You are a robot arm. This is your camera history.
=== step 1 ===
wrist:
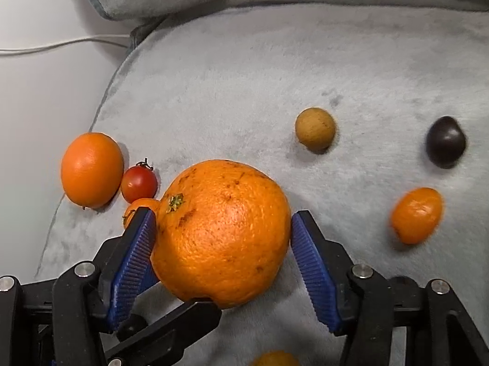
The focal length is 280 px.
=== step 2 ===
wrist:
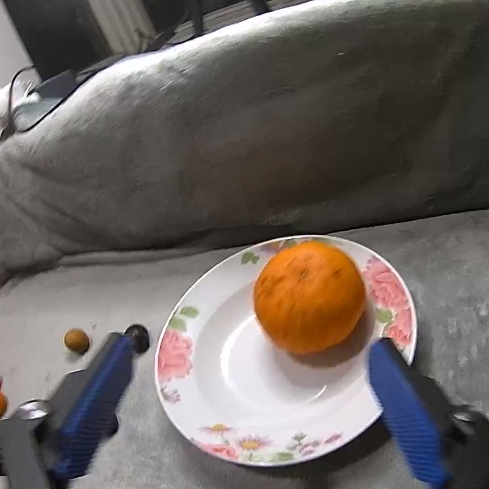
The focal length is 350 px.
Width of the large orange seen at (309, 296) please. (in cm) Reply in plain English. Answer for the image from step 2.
The estimated width of the large orange seen at (309, 296) is 7.2 centimeters.
